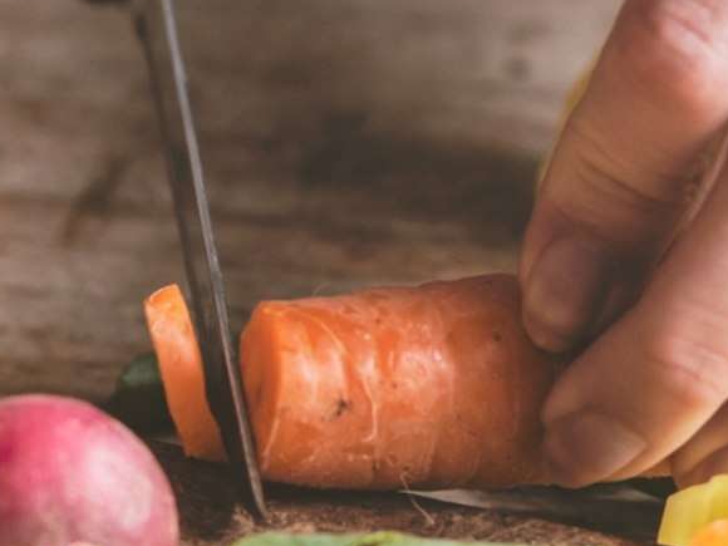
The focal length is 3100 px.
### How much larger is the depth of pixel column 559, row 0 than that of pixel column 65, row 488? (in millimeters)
235

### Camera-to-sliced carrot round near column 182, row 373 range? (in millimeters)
446

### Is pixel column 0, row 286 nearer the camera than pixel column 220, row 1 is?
yes

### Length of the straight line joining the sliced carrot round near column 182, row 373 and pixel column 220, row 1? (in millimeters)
193

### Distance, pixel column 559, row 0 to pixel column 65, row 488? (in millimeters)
267

